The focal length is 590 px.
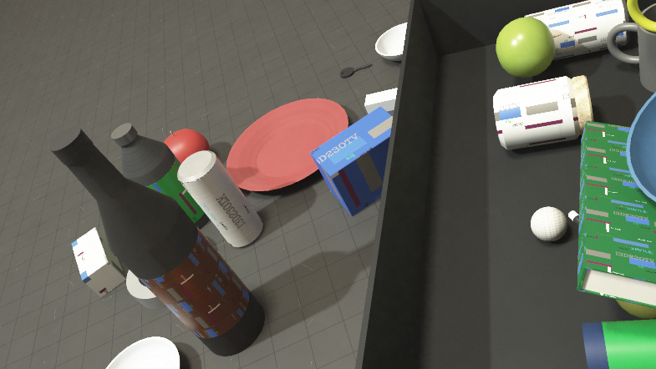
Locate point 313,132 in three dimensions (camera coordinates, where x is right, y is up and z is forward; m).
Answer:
(-0.021, 0.079, 0.890)

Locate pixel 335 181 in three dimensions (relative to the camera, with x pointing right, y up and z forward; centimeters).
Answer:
(0.9, 0.3, 69.8)

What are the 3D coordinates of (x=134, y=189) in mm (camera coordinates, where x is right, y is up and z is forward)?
(-176, -4, 537)

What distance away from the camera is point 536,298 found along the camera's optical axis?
561mm

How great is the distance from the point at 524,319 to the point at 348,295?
19.1 cm

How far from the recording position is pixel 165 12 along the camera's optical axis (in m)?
1.525

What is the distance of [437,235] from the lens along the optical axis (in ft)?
2.169

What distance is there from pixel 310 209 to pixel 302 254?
75 millimetres

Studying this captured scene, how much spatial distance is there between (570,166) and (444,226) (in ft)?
0.509

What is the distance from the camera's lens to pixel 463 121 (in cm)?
77.8

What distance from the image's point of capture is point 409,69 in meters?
0.724

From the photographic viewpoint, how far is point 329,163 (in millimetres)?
707

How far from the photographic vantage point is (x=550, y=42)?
70.1cm

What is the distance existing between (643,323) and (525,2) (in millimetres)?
512

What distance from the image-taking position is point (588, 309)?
21.00 inches

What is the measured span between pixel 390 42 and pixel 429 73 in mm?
159

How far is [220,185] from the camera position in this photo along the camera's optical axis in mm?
710
